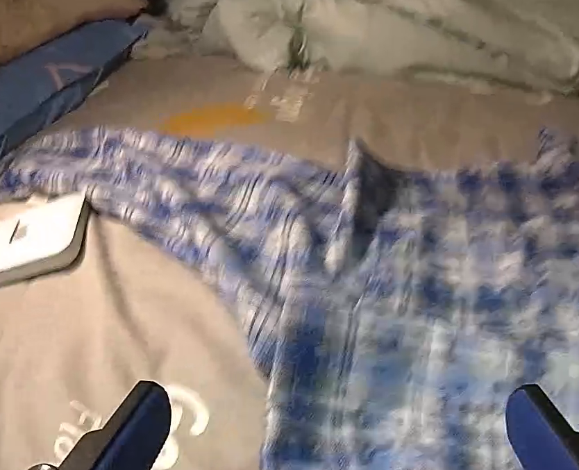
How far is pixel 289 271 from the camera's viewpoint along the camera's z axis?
281mm

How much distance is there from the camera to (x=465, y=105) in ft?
1.721

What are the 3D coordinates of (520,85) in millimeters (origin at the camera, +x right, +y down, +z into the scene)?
(346, -236, 556)

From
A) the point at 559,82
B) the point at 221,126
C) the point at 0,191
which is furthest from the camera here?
the point at 559,82

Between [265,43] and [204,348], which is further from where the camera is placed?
[265,43]

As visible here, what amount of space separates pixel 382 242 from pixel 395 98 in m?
0.308

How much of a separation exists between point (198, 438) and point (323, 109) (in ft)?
1.362

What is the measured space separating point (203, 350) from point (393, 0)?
0.527m

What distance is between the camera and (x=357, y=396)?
195mm

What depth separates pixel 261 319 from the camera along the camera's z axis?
23.4cm

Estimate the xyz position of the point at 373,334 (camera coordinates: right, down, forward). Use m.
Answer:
(0.042, 0.051, 0.210)

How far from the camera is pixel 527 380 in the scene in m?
0.195

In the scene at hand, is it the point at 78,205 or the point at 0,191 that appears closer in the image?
the point at 78,205

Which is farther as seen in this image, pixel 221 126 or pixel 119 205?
pixel 221 126

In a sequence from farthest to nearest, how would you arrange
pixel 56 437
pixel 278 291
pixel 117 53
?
1. pixel 117 53
2. pixel 278 291
3. pixel 56 437

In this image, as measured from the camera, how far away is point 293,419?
17.9 cm

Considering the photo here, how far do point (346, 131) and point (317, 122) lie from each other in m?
0.037

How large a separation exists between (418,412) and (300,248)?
0.134 m

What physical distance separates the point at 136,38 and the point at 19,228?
0.540 metres

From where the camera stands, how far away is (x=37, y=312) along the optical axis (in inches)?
10.46

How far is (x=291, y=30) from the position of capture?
0.580 m

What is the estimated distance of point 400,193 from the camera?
0.367 meters

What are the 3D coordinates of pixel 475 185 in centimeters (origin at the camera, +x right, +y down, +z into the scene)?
(17.7, -5.0, 38.0)
